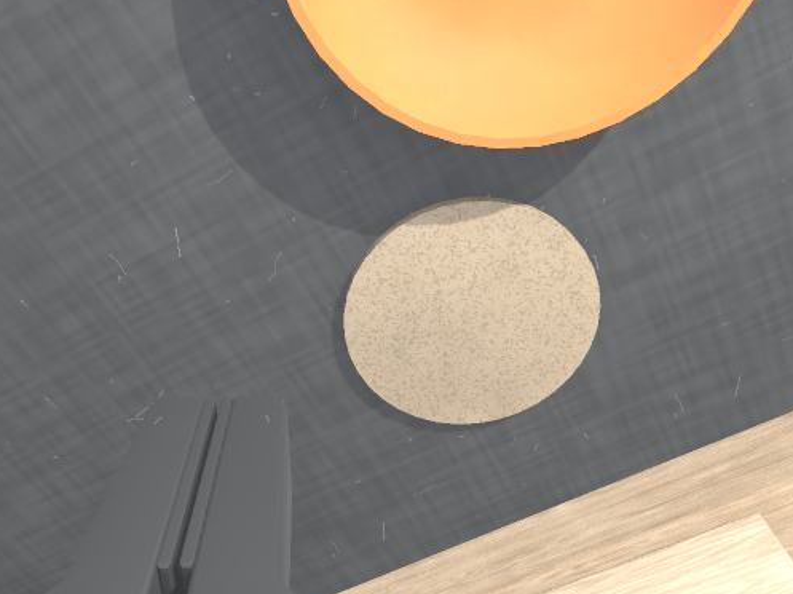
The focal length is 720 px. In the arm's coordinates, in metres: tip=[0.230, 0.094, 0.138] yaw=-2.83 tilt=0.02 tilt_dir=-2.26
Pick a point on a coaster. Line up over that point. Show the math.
Coaster: pixel (471, 310)
Spot straight below the gripper: (278, 187)
Offset right in the image ≈ 0.066 m
Offset up in the image ≈ -0.046 m
Image right, in the arm's axes = (cos(yaw), sin(yaw)) = (cos(-2.83), sin(-2.83)) = (-0.952, -0.307)
Image up, in the arm's axes = (-sin(yaw), cos(yaw)) = (0.307, -0.952)
Move = offset right · image right + offset up · image up = 0.066 · (-0.952, -0.307) + (-0.046) · (0.307, -0.952) = (-0.077, 0.024) m
Goal = tip + move = (0.230, 0.094) + (-0.077, 0.024) = (0.153, 0.118) m
Distance to move = √((-0.077)² + 0.024²) = 0.081 m
Lined up before the move (within 0.02 m)? 0.081 ≥ 0.02, so no
